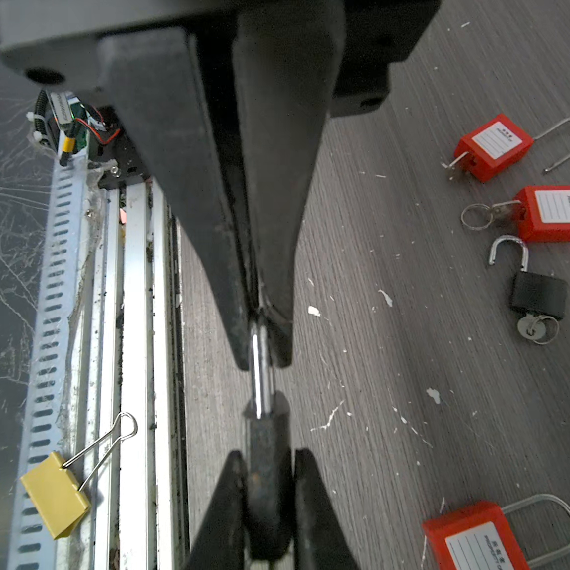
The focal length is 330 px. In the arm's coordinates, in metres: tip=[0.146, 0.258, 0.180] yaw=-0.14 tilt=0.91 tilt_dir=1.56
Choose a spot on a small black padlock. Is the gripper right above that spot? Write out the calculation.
Small black padlock: pixel (267, 482)
Spot straight below the gripper: (264, 465)
Error right in the picture: about 0.004 m
Error up in the picture: about -0.002 m
Picture right, in the arm's axes = (cos(yaw), sin(yaw)) = (cos(-0.14), sin(-0.14)) = (0.990, -0.140)
Picture up, in the arm's axes = (-sin(yaw), cos(yaw)) = (0.140, 0.990)
Move = error right * picture right + error up * picture up = 0.004 * (0.990, -0.140) + (-0.002) * (0.140, 0.990) = (0.004, -0.003) m
Target = tip + move = (0.146, 0.258) + (0.004, -0.003) = (0.150, 0.255) m
Length of the move = sqrt(0.004^2 + (-0.003)^2) = 0.005 m
Lined up (within 0.02 m)? 0.005 < 0.02, so yes
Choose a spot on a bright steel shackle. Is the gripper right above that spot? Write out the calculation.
Bright steel shackle: pixel (259, 373)
Spot straight below the gripper: (264, 465)
Error right in the picture: about 0.002 m
Error up in the picture: about 0.021 m
Picture right, in the arm's axes = (cos(yaw), sin(yaw)) = (cos(-0.14), sin(-0.14)) = (0.990, -0.140)
Picture up, in the arm's axes = (-sin(yaw), cos(yaw)) = (0.140, 0.990)
Move = error right * picture right + error up * picture up = 0.002 * (0.990, -0.140) + 0.021 * (0.140, 0.990) = (0.005, 0.021) m
Target = tip + move = (0.146, 0.258) + (0.005, 0.021) = (0.151, 0.279) m
Length of the move = sqrt(0.005^2 + 0.021^2) = 0.022 m
Lined up (within 0.02 m)? 0.022 >= 0.02, so no
